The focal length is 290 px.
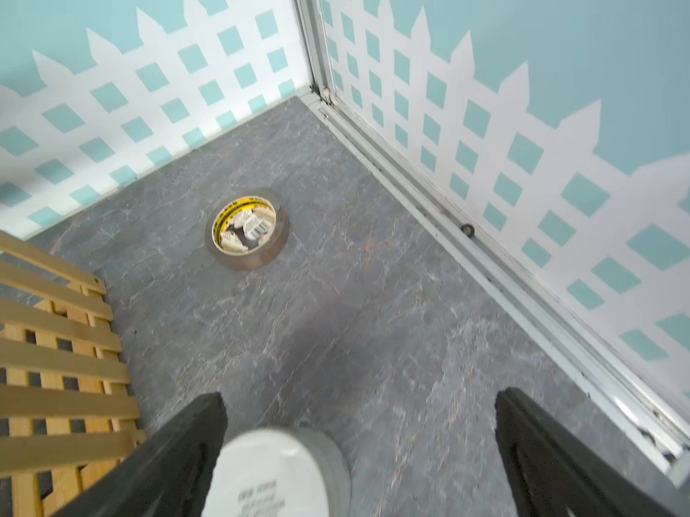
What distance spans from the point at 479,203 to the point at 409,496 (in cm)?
29.3

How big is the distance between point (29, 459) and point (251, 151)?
38.3cm

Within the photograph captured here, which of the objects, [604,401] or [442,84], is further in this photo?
[442,84]

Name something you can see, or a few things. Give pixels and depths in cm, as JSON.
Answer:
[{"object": "end jar", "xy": [274, 470], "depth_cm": 17.6}]

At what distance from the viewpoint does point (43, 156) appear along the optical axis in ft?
1.37

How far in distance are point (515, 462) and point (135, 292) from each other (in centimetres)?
41.7

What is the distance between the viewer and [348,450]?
0.26 metres

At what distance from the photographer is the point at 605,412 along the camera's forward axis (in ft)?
0.80

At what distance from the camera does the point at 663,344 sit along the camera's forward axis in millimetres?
244

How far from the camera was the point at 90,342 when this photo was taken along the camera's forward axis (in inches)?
11.95

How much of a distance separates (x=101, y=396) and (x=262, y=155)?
32.9cm

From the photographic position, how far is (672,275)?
20.8 cm

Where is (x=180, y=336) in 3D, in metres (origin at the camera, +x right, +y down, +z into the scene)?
(-0.182, 0.080, 0.334)

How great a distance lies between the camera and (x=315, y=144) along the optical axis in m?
0.45

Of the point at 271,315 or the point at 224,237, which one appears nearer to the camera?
the point at 271,315

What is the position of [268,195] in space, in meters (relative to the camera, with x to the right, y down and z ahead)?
(-0.099, -0.078, 0.382)

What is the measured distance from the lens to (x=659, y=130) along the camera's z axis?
0.557 feet

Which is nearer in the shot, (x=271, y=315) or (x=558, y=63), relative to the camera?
(x=558, y=63)
